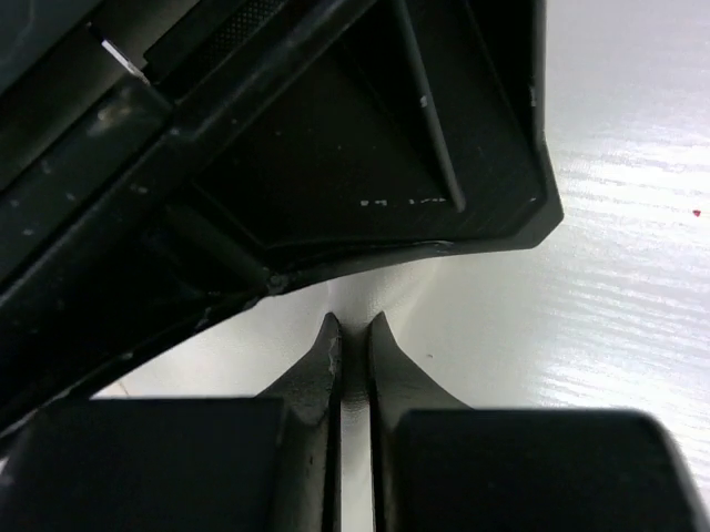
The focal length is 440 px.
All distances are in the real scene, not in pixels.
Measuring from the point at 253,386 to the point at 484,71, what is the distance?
15.6cm

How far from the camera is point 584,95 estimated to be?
0.461ft

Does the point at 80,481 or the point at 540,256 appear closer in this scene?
the point at 80,481

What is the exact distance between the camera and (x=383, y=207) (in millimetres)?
79

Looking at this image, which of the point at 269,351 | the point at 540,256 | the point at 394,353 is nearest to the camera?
the point at 394,353

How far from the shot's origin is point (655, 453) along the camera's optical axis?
32 mm

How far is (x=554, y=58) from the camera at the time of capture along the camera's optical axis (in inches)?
5.62

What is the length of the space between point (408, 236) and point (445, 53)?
0.033 metres

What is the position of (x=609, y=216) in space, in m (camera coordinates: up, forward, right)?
(0.017, 0.140, 0.081)

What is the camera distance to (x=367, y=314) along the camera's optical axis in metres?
0.143

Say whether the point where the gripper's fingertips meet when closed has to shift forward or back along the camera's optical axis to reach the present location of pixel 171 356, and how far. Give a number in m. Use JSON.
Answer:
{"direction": "forward", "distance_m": 0.052}

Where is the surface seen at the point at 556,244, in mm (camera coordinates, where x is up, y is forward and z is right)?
(8, 146, 66)

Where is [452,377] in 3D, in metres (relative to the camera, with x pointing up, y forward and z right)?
(-0.040, 0.160, 0.033)

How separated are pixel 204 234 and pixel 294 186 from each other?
0.052 ft

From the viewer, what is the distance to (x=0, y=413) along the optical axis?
62 millimetres

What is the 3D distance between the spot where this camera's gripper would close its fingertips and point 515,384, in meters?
0.060

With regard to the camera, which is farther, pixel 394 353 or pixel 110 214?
pixel 394 353

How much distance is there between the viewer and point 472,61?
0.075m

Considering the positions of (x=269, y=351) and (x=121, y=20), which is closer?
(x=121, y=20)

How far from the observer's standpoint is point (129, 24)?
0.187 ft

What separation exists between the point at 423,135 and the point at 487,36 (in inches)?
0.79

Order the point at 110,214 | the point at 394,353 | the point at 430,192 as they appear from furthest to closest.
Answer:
the point at 394,353 → the point at 430,192 → the point at 110,214

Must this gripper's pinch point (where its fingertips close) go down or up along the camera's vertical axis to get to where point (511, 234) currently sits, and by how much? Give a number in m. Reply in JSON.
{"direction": "up", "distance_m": 0.026}

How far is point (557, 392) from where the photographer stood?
0.485 ft

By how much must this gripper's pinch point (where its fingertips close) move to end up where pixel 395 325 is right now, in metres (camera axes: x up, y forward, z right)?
(-0.003, 0.011, 0.014)

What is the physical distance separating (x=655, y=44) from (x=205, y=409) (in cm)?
16.4

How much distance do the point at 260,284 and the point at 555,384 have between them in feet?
0.388
